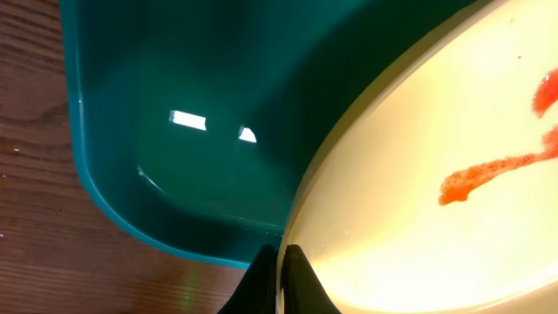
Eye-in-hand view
Prompt: Can you tell me whether point 10,219 or point 465,74 is closer to the camera?
[A] point 465,74 [B] point 10,219
Response: [A] point 465,74

Prompt: What distance separates the tray @ 175,105 from the camera?
[A] 5.6 inches [B] 3.8 inches
Response: [B] 3.8 inches

Prompt: What's the distance to the yellow plate @ 436,131 from the camera position?
[A] 2.5 inches [B] 5.9 inches [C] 3.8 inches
Response: [C] 3.8 inches

Prompt: distance from camera to point 29,24?
[A] 6.7 inches [B] 14.2 inches [C] 1.5 inches [D] 3.2 inches
Response: [D] 3.2 inches

Prompt: What's the range from the camera to point 183,136?
[A] 4.1 inches [B] 17.9 inches [C] 8.6 inches
Response: [A] 4.1 inches

Prompt: What's the camera depth reading for point 168,77?
[A] 5.0 inches [B] 7.1 inches [C] 3.6 inches
Response: [C] 3.6 inches

Prompt: For this image, determine the depth of point 166,146.
[A] 2.8 inches [B] 4.2 inches
Response: [B] 4.2 inches

Prompt: Could you estimate how far point 321,105 is from the camera?
[A] 4.0 inches [B] 2.0 inches
Response: [A] 4.0 inches

